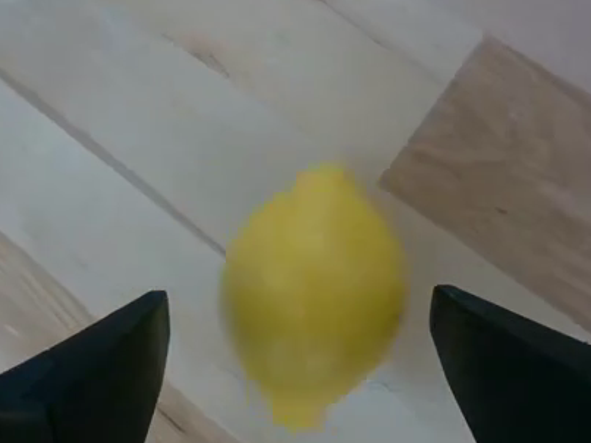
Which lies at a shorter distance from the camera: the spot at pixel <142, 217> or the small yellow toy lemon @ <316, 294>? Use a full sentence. Looking at the spot at pixel <142, 217> and the small yellow toy lemon @ <316, 294>, what sits nearer the lens is the small yellow toy lemon @ <316, 294>.
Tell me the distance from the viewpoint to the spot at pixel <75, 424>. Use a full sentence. From the viewpoint of this photo, the spot at pixel <75, 424> is 6.1 centimeters away.
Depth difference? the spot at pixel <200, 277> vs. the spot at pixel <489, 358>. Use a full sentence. In this image, the spot at pixel <200, 277> is behind the spot at pixel <489, 358> by roughly 5.7 centimeters.
